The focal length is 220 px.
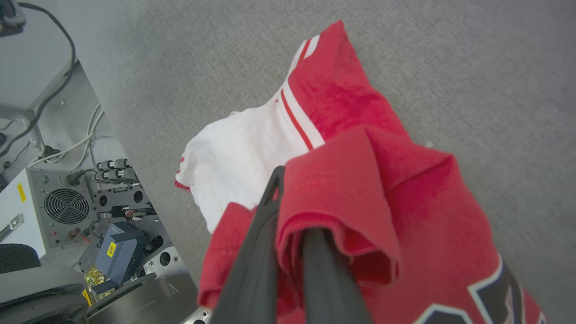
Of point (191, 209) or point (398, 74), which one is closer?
point (398, 74)

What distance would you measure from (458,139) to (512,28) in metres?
0.091

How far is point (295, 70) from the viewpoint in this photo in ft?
0.540

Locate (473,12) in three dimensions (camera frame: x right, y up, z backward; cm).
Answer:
(13.6, 10.7, -15.1)

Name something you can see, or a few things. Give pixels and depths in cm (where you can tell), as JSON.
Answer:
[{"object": "fan", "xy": [49, 206]}, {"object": "garment", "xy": [355, 117], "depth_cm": 14.9}]

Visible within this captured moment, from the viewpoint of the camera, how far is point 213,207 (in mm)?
173

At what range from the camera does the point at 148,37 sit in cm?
24.0

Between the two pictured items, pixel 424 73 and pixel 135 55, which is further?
pixel 135 55

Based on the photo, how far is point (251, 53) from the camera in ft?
0.640

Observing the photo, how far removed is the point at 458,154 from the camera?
139 mm

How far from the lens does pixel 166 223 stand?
0.712 feet

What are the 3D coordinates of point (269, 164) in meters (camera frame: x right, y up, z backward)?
(-0.012, -0.003, -0.157)

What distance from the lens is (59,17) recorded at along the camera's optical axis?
32.1 cm

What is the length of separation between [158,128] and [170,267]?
1.147 feet

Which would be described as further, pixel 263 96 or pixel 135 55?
pixel 135 55

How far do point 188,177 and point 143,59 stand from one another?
0.158m

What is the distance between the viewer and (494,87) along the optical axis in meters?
0.140

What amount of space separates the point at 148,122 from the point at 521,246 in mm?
321
